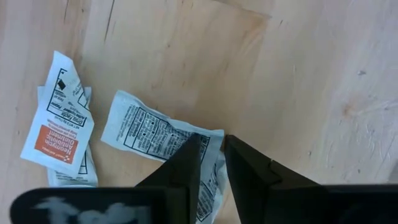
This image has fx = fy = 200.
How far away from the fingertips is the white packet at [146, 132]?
about 1.5 in

